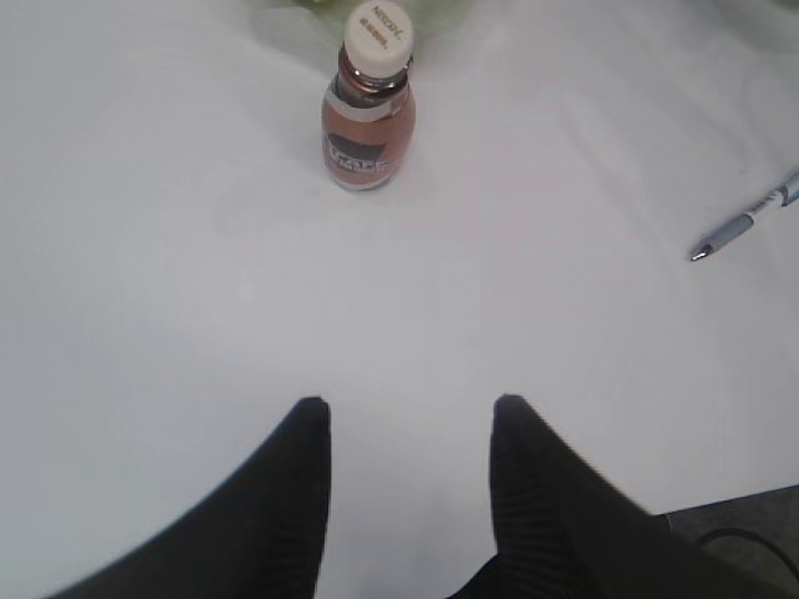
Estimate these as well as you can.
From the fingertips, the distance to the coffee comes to 23.9 centimetres.
